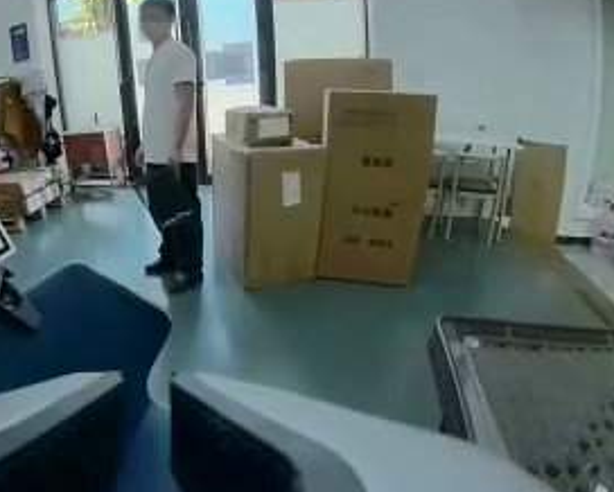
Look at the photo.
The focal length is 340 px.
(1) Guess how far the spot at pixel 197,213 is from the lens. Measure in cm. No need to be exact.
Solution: 185 centimetres
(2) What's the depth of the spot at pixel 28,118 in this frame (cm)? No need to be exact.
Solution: 294 centimetres
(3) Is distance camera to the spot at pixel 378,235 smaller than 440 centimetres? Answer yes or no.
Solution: yes
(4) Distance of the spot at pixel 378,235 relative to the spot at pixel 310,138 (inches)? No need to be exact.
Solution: 35 inches
